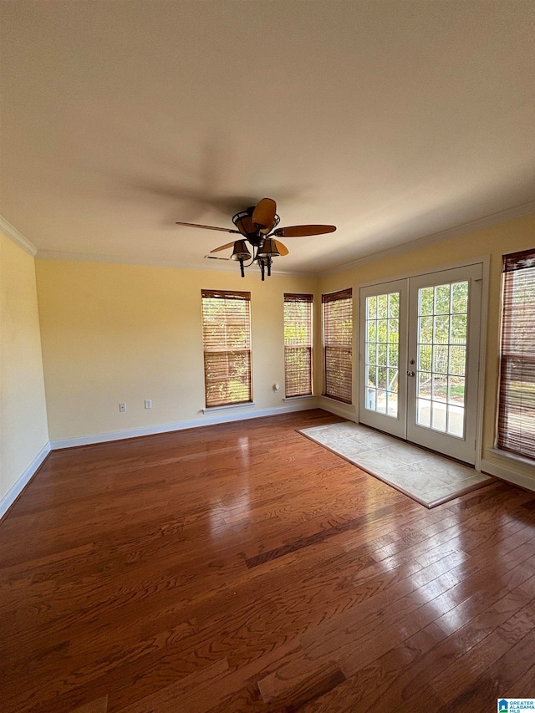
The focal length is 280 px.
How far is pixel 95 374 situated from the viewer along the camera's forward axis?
3.73 metres

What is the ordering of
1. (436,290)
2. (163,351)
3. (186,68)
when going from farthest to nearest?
(163,351) → (436,290) → (186,68)

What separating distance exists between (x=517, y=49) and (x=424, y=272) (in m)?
2.36

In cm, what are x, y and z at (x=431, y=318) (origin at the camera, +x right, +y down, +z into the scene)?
(189, -44, 320)

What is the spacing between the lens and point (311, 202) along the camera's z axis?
2293mm

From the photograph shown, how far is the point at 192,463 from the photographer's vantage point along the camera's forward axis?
10.4 feet

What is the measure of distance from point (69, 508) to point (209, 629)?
1745mm

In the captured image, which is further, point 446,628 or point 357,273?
point 357,273

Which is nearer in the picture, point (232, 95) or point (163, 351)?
point (232, 95)

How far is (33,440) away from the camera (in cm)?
304

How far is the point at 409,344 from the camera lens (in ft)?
11.3

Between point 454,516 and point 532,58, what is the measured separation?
8.77ft

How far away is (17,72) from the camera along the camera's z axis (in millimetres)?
1114

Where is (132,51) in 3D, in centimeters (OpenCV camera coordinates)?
(-51, -115, 105)

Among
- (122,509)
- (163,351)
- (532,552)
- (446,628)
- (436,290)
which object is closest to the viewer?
(446,628)

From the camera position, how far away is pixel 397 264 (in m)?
3.60

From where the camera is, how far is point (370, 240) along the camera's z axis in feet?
10.8

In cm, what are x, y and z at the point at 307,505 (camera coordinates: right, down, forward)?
(34, 127, 236)

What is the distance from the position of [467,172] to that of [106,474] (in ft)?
13.5

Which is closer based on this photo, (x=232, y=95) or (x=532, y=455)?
(x=232, y=95)

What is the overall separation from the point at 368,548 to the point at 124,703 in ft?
4.79

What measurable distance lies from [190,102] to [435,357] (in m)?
3.19

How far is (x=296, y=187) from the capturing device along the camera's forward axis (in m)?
2.05
